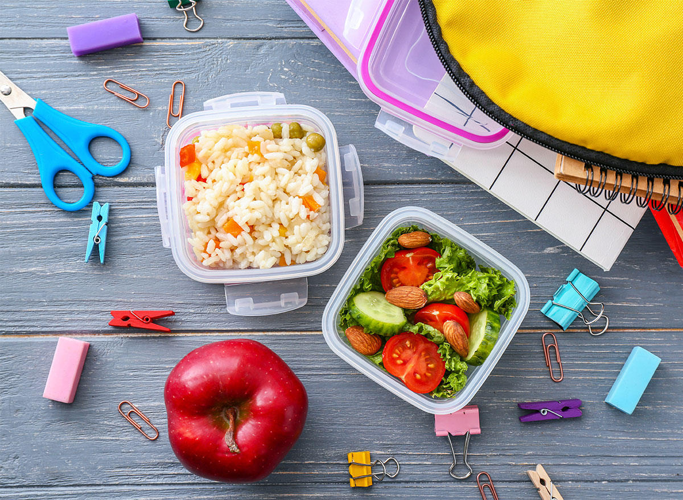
Seen from the camera, the plastic food container at (274, 279) lies at a depth of 32.2 cm.
Taking depth into account, the pink binder clip at (458, 428) and the red apple at (233, 410) are 13.4 cm apart.
The estimated depth of the pink binder clip at (458, 428) from the camera is 33.9 cm.
The grid pattern notebook page sits 34.4 cm from the camera.
Seen from the camera, the spot at pixel (135, 272) lies at a depth of 34.3 cm.
